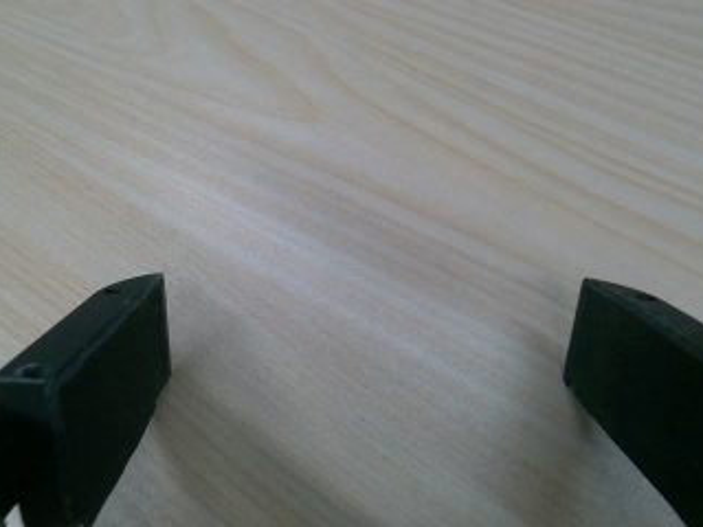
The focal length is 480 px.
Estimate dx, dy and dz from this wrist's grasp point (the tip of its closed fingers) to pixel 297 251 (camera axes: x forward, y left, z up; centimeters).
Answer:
(0.2, 1.4, 0.9)

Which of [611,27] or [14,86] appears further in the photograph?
[611,27]

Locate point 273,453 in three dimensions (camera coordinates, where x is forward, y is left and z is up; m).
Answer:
(0.093, 0.015, -0.037)

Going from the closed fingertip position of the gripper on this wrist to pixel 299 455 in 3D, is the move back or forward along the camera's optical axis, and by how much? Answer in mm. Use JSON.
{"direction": "back", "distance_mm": 20}

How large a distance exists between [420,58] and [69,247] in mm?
115

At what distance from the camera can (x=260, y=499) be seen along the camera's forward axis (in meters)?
0.089

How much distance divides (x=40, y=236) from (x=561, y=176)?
0.134 metres

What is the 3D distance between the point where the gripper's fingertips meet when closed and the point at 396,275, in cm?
1.0

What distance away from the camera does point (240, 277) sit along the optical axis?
11.0 centimetres

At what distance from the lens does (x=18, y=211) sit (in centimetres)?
11.5

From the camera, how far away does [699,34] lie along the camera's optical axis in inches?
6.37

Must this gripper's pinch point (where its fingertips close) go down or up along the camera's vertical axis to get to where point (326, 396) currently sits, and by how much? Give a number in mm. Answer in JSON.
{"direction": "down", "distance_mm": 21}

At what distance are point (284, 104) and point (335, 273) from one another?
57 mm

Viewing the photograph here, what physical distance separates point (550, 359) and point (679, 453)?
4.0 centimetres

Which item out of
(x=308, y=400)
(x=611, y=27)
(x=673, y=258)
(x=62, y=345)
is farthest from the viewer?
(x=611, y=27)

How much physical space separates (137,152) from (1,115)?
0.145 ft

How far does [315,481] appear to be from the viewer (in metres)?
0.091

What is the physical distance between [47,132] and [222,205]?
5.7cm

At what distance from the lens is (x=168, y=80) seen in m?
0.140

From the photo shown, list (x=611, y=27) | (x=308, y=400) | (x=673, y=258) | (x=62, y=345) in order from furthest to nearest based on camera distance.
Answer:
(x=611, y=27) > (x=673, y=258) > (x=308, y=400) > (x=62, y=345)

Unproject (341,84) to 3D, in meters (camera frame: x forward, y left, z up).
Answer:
(0.143, 0.003, 0.054)

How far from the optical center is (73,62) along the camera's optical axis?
0.142m

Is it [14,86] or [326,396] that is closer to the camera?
[326,396]

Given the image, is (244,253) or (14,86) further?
(14,86)

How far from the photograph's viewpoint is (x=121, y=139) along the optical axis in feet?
0.420

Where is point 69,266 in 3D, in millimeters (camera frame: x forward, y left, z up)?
(109, 67, -1)

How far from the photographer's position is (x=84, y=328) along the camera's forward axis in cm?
6.3
